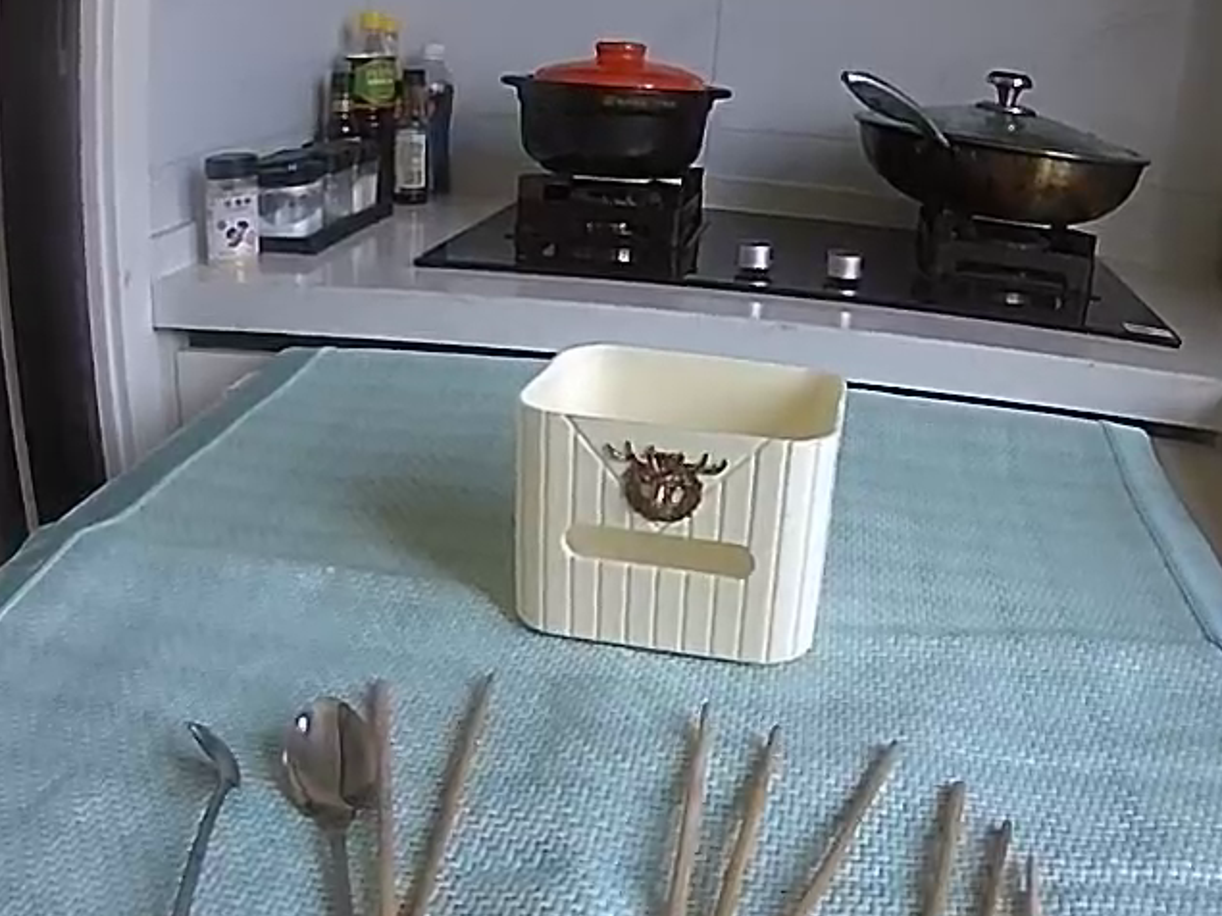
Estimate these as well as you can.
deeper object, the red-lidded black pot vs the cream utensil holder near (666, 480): the red-lidded black pot
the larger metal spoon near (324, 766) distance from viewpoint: 48.1 cm
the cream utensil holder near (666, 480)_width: 15.8 cm
